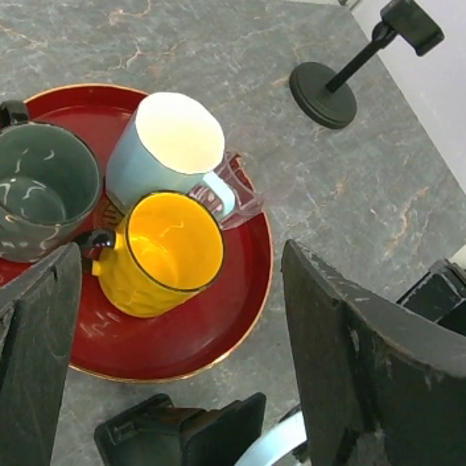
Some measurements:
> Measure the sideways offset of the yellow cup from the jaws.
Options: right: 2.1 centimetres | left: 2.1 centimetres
left: 2.1 centimetres
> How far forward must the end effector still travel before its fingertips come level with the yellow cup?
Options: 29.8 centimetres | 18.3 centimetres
18.3 centimetres
